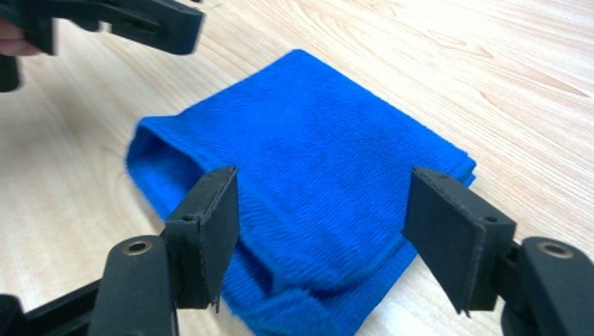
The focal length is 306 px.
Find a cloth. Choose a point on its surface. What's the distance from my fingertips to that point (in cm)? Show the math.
Where the fingertips would meet: at (320, 185), depth ≈ 11.2 cm
Cloth: at (309, 160), depth ≈ 17.3 cm
Ahead = object depth - fingertip depth = 17.3 - 11.2 = 6.1 cm
Right of the fingertips ≈ -0.2 cm
Down from the fingertips ≈ -1.1 cm
Total distance = √(ahead² + right² + down²) = √(6.1² + (-0.2)² + (-1.1)²) = 6.2 cm
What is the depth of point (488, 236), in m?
0.07
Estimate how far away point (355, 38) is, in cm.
27.9
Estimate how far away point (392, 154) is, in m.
0.17
